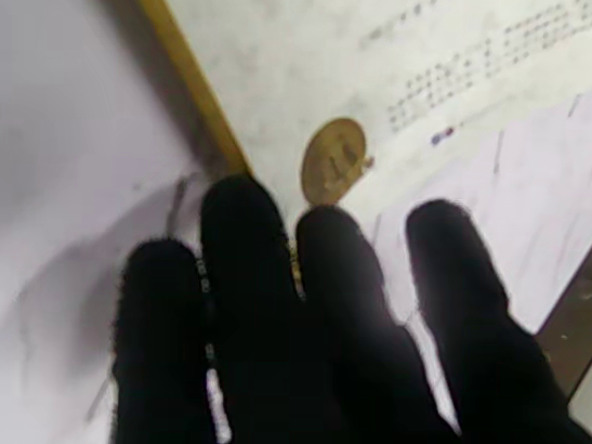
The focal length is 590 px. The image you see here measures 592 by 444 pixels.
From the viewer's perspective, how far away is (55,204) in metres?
0.123

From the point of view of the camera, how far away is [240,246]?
0.351ft

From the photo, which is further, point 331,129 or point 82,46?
point 331,129

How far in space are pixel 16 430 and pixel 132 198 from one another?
5.5cm

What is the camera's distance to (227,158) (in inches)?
5.92

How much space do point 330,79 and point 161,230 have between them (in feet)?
0.187

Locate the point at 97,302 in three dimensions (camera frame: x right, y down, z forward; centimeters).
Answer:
(-4.3, 1.8, 13.7)

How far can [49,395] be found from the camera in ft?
0.442

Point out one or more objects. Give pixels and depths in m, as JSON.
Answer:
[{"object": "gold seal", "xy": [336, 160], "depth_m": 0.170}]

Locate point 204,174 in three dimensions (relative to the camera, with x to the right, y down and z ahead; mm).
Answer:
(-21, -11, 148)

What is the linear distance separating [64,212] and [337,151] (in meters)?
0.075

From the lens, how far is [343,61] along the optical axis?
15.5 cm

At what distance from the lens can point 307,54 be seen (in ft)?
0.479

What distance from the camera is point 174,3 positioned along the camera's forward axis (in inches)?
4.62

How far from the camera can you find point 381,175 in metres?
0.194

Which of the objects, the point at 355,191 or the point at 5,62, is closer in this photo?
the point at 5,62

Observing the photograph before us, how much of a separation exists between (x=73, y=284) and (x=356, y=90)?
0.286ft
